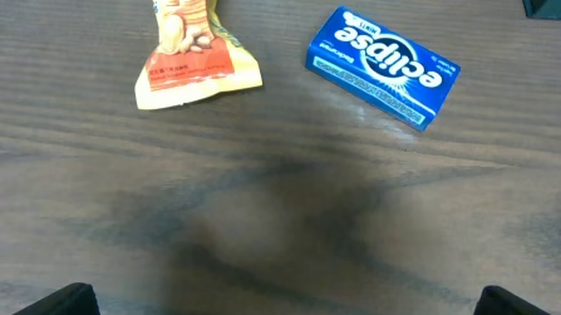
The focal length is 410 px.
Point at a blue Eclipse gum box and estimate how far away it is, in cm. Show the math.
Location: (368, 59)
Edges: (319, 32), (445, 101)
Span in pixels = sqrt((445 - 319)**2 + (101 - 32)**2) = 144 px
Actual span ~ 7.5 cm
Depth = focal length * actual span / span in pixels = 410 * 7.5 / 144 = 21.4 cm
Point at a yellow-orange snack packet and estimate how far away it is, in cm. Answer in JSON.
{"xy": [200, 63], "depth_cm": 21.0}
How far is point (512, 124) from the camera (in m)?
0.231
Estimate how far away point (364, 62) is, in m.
0.215
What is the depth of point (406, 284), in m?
0.194
